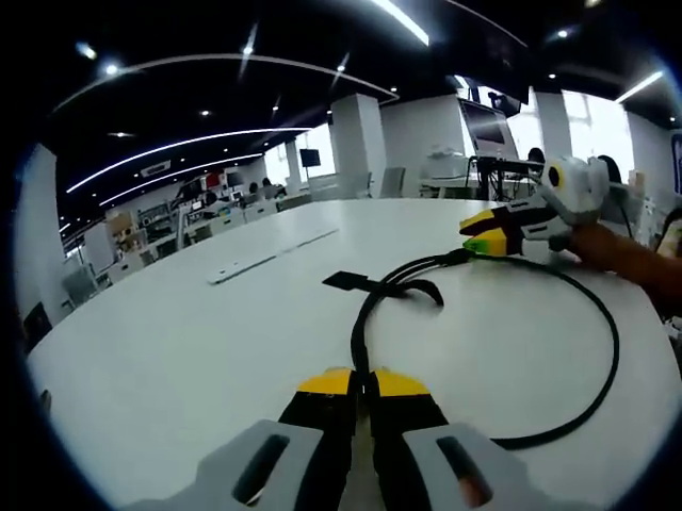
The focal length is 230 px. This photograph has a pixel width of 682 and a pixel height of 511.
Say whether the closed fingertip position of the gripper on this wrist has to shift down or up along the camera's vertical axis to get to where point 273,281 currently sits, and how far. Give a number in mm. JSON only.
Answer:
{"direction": "up", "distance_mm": 26}

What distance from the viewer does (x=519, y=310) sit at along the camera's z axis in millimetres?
153

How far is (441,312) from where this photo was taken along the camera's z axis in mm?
176

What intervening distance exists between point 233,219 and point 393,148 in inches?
151.60

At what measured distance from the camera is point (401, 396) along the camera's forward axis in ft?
0.249

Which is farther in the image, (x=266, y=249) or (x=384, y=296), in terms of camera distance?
(x=266, y=249)

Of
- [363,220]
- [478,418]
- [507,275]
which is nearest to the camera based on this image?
[478,418]

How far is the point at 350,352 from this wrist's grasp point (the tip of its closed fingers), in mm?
29

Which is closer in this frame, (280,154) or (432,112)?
(432,112)

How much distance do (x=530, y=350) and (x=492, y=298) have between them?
7.1cm

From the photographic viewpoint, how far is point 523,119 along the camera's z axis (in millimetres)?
2688

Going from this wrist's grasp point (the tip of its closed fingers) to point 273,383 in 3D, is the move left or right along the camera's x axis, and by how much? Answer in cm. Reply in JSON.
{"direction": "left", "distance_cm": 5.4}

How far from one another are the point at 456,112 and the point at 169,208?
7889 millimetres

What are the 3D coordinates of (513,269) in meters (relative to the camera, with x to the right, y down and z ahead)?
(0.178, 0.008, 0.216)

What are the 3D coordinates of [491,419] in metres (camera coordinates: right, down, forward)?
(0.068, 0.081, 0.079)

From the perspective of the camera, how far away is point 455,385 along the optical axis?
108mm

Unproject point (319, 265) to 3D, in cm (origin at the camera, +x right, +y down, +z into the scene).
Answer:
(-5.6, 0.4, 31.4)

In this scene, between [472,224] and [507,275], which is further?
[472,224]

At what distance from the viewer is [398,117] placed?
163.38 inches

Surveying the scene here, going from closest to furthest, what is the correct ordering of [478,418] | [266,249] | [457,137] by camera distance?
[478,418] < [266,249] < [457,137]

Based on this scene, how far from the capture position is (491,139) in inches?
25.83

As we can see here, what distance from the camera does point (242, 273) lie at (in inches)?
13.07

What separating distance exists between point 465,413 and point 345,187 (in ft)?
7.685

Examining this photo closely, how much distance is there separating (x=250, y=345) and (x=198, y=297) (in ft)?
0.570

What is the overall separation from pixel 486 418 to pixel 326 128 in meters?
5.855

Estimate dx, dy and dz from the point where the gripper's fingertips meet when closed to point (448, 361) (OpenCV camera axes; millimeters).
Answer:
(60, 13, 2)

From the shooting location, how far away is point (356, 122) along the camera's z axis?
3.381m
